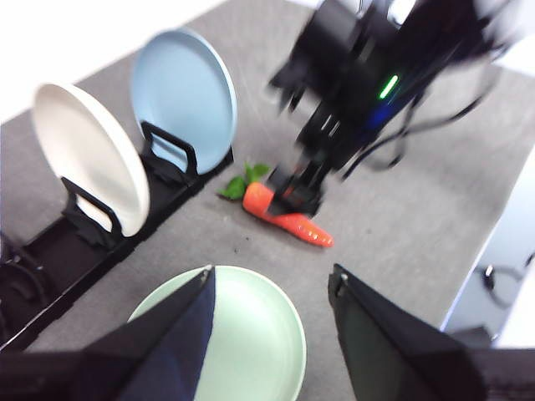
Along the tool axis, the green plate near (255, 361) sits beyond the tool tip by 21.1 cm.
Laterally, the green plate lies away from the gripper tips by 2.0 cm to the left.
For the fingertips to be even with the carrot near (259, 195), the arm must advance 37.7 cm.
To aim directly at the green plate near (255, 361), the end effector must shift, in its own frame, down.
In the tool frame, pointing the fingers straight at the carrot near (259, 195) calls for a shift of 2.0 cm to the left and 10.4 cm down.
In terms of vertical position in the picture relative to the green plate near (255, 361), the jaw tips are further up.
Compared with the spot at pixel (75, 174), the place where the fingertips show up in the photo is lower.
